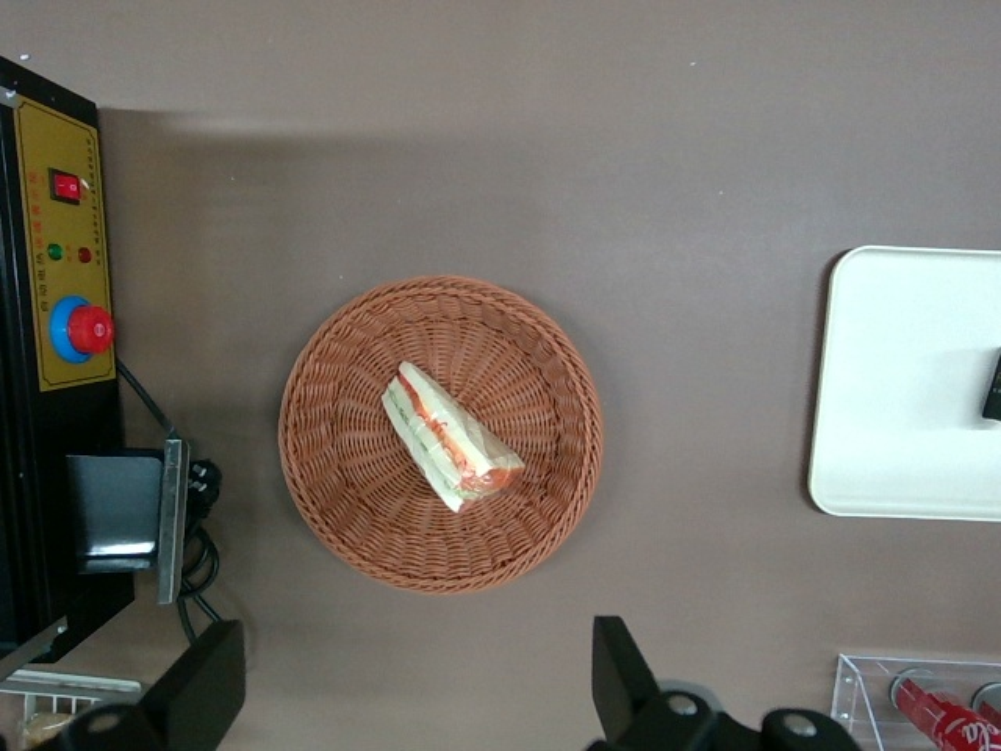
[request] From the gripper camera's point of view, where exactly is the sandwich? Please answer with x, y, z in cm using the axes x right, y forward, z up.
[reply] (-4.8, 51.1, -4.5)
